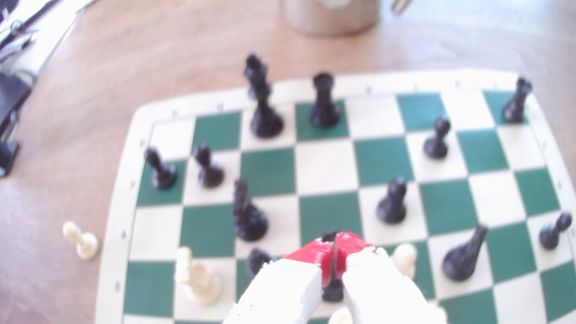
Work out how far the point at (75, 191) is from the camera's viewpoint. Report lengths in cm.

25.2

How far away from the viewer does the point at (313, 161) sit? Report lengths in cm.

23.6

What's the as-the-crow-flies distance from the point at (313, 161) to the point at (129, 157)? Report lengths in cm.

13.9

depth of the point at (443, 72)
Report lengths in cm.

26.0

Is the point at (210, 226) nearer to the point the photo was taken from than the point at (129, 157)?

Yep.

